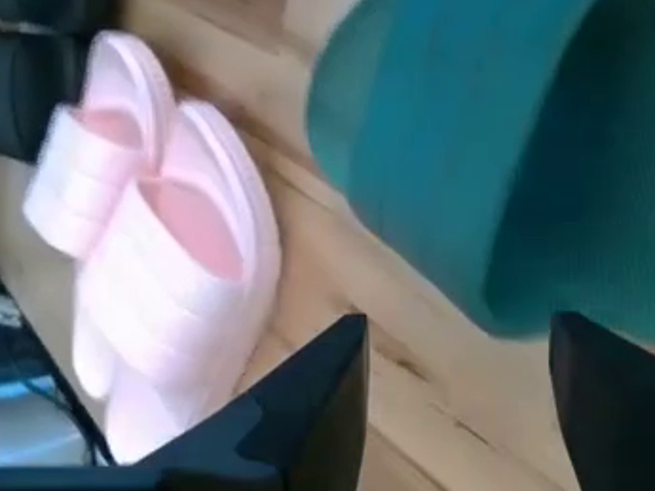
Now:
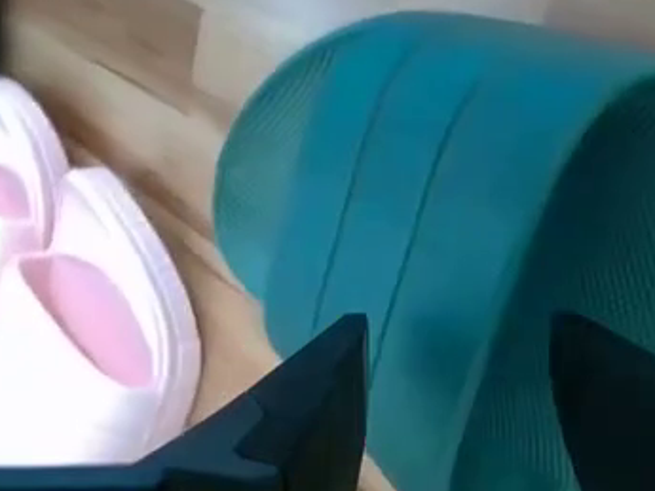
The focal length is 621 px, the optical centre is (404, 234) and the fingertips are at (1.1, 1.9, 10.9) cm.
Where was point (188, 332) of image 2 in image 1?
[272, 238]
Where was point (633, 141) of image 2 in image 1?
[636, 25]
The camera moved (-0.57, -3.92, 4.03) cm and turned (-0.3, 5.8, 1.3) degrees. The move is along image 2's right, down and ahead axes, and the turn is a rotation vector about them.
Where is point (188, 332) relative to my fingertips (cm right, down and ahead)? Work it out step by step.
In image 1: (272, 238)
Lens distortion: small
With the camera's turn undone = (272, 238) rotated by (0.3, -5.8, -1.3) degrees = (205, 239)
Parallax in y = 239 - 332 = -93 px
Pixels from centre = 239 - 234 = 5 px
Depth = (focal length * move down - pixels from centre * move ahead) / parallax = (621 * (-3.92) - 5 * 4.03) / (-93) = (-2434.32 - 20.15) / (-93) = -2454.47 / (-93) = 26.4 cm
Right of the camera = (x - centre x) * depth / focal length = (188 - 404) * 26.4 / 621 = -9.2 cm
Down from the camera = (y - centre y) * depth / focal length = (332 - 234) * 26.4 / 621 = 4.2 cm
From the fingertips = (right, down, depth) - fingertips = (-9.2, 4.2, 26.4) - (1.1, 1.9, 10.9) = (-10.3, 2.3, 15.5) cm
Between the fingers? no
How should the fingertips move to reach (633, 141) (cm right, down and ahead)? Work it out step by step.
In image 1: (636, 25)
Lens distortion: small
With the camera's turn undone = (636, 25) rotated by (0.3, -5.8, -1.3) degrees = (562, 24)
Parallax in y = 24 - 141 = -117 px
Pixels from centre = 24 - 234 = -210 px
Depth = (focal length * move down - pixels from centre * move ahead) / parallax = (621 * (-3.92) - (-210) * 4.03) / (-117) = (-2434.32 - (-846.3)) / (-117) = -1588.02 / (-117) = 13.6 cm
Right of the camera = (x - centre x) * depth / focal length = (633 - 404) * 13.6 / 621 = 5.0 cm
Down from the camera = (y - centre y) * depth / focal length = (141 - 234) * 13.6 / 621 = -2.0 cm
From the fingertips = (right, down, depth) - fingertips = (5.0, -2.0, 13.6) - (1.1, 1.9, 10.9) = (3.9, -3.9, 2.7) cm
Between the fingers? no
